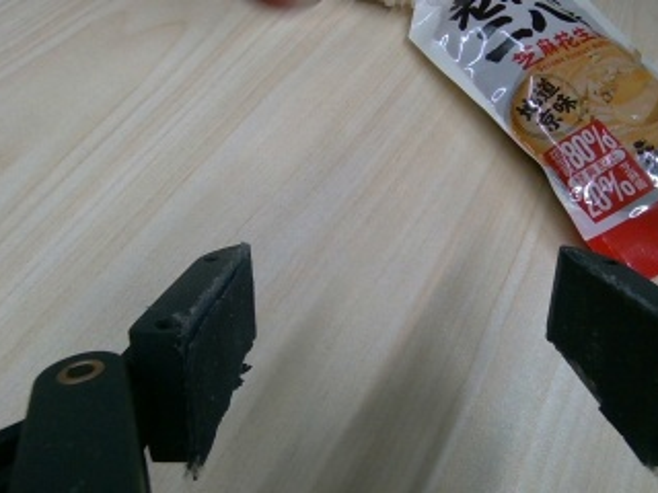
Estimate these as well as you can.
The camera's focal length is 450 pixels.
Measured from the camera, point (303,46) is 17.7 cm away.
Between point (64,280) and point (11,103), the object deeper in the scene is point (11,103).
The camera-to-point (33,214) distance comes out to 14.1 cm.
